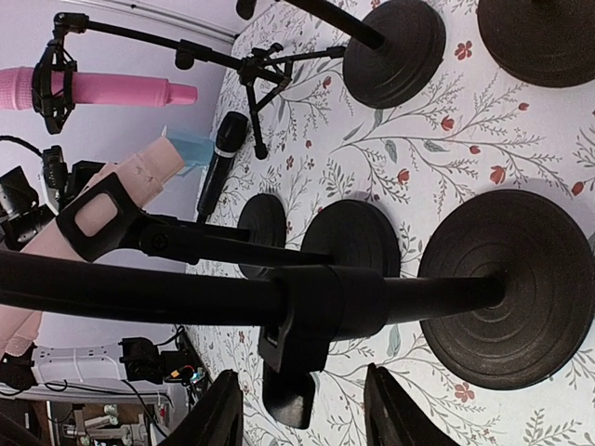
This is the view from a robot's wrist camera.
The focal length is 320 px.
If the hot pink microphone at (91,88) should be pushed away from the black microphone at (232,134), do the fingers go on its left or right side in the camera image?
right
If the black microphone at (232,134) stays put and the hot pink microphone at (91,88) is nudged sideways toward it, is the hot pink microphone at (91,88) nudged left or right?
right
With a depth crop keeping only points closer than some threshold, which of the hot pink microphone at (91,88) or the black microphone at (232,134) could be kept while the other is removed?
the hot pink microphone
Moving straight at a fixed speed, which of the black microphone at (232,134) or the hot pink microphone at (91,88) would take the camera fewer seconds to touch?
the hot pink microphone
